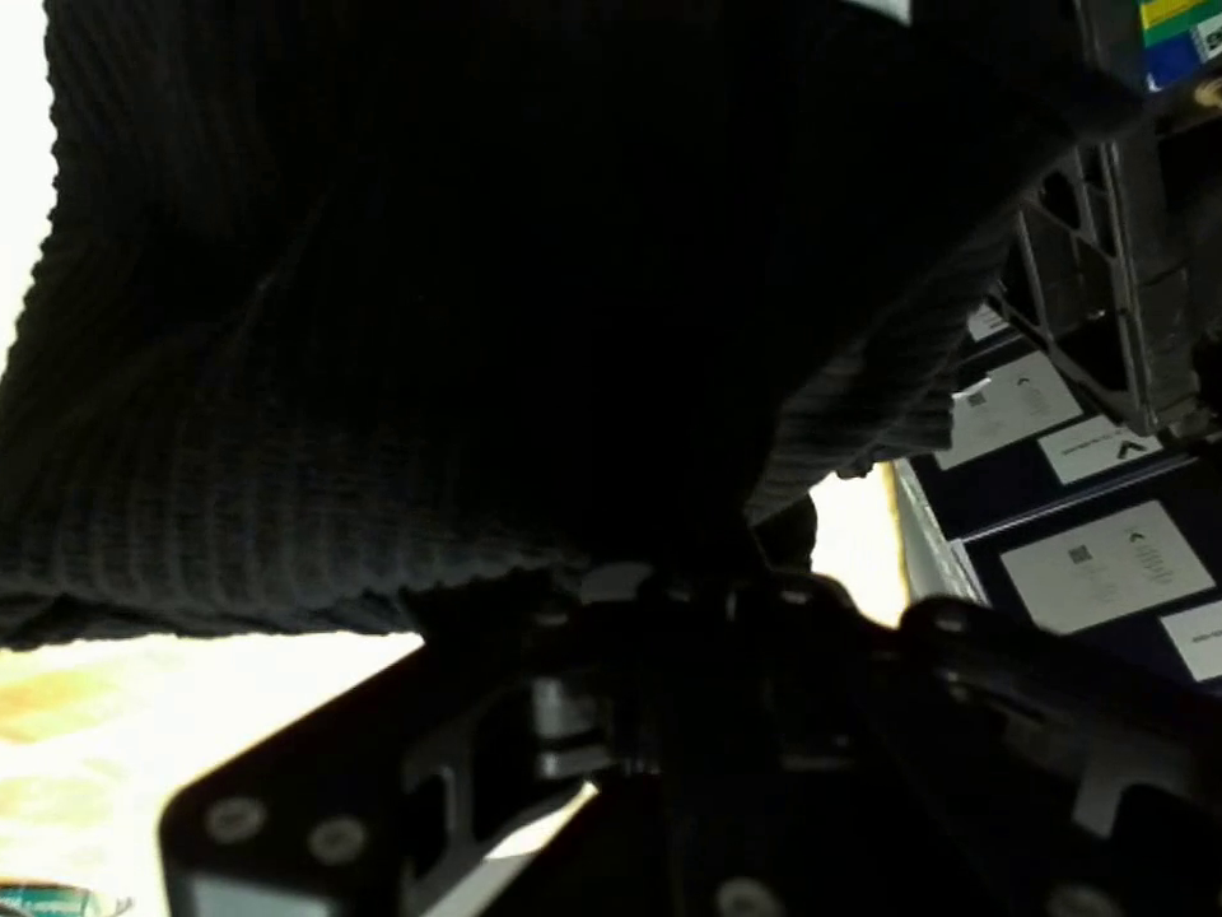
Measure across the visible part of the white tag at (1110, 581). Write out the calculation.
Real size ≈ 9.4 cm
Opposite edges: (1091, 522), (1122, 615)
Size in the image = √((1122 − 1091)² + (615 − 522)²) = 98 px
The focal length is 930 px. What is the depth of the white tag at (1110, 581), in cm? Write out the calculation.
Depth = focal length × real size ÷ size in the image = 930 × 9.4 ÷ 98 = 89.2 cm
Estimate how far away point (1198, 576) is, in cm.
84.8
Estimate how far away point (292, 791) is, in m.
0.09
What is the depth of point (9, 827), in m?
0.54
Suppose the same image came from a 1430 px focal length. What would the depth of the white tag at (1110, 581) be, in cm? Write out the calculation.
Depth = focal length × real size ÷ size in the image = 1430 × 9.4 ÷ 98 = 137.2 cm
